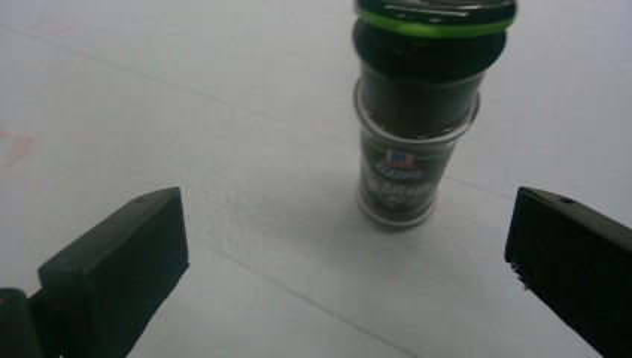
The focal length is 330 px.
**Question:** Which sits closer to the camera, the spice jar at (413, 127) or point (230, 312), in this frame?
(1) point (230, 312)
(2) the spice jar at (413, 127)
**Answer:** 2

**Question:** depth of point (201, 263)
(1) 6 centimeters
(2) 17 centimeters
(3) 30 centimeters
(4) 10 centimeters
**Answer:** 2

**Question:** I'd like to know the distance between the spice jar at (413, 127) and point (283, 163).
(1) 7 centimeters
(2) 5 centimeters
(3) 17 centimeters
(4) 11 centimeters
**Answer:** 4

**Question:** Which is farther from the spot the photo was taken from, point (227, 15) or point (283, 163)?
(1) point (227, 15)
(2) point (283, 163)
**Answer:** 1

**Question:** I'd like the distance from the camera to point (316, 282).
(1) 35 centimeters
(2) 16 centimeters
(3) 8 centimeters
**Answer:** 2

**Question:** What's the range from the camera to point (93, 170)?
(1) 32 centimeters
(2) 22 centimeters
(3) 15 centimeters
**Answer:** 2

**Question:** Point (33, 151) — depth?
(1) 11 centimeters
(2) 16 centimeters
(3) 23 centimeters
**Answer:** 3

**Question:** If I drew a straight line from point (33, 151) to point (93, 170), how long would it be?
(1) 6 centimeters
(2) 13 centimeters
**Answer:** 1

